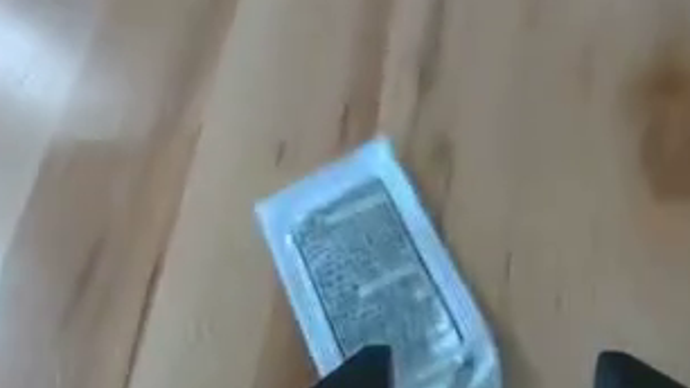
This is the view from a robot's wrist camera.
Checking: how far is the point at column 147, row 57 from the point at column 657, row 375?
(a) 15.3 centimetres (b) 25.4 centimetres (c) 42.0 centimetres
a
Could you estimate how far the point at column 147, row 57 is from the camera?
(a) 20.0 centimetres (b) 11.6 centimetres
a
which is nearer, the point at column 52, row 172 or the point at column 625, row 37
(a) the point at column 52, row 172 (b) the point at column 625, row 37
b
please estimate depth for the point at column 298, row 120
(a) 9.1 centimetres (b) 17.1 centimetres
b
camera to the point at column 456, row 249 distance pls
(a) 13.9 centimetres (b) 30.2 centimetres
a
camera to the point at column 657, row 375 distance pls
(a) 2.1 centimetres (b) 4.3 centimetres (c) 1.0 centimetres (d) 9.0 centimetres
d
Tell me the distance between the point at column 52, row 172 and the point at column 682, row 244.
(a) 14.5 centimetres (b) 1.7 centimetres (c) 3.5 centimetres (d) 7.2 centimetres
a
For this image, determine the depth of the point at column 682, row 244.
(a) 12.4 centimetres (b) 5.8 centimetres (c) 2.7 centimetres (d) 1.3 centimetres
a
